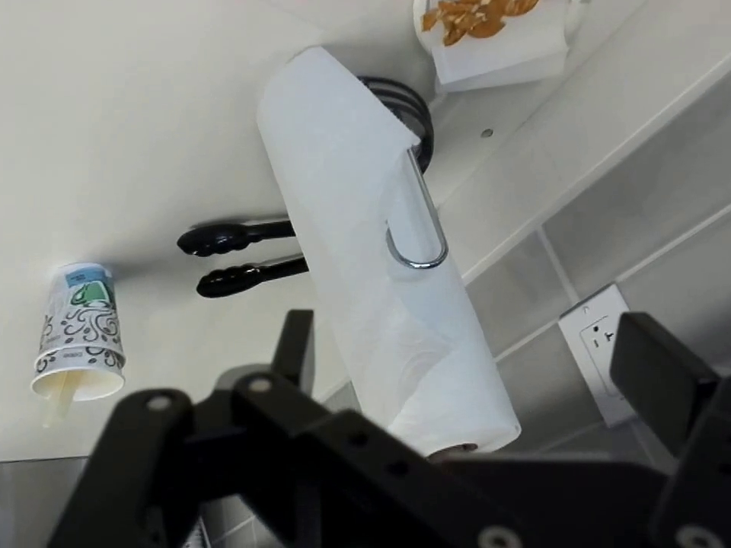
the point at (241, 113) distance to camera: 51.3 centimetres
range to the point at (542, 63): 50.6 centimetres
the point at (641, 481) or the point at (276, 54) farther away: The point at (276, 54)
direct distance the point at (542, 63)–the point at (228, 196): 34.0 centimetres
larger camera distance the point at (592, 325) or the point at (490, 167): The point at (490, 167)
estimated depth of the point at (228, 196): 60.4 centimetres
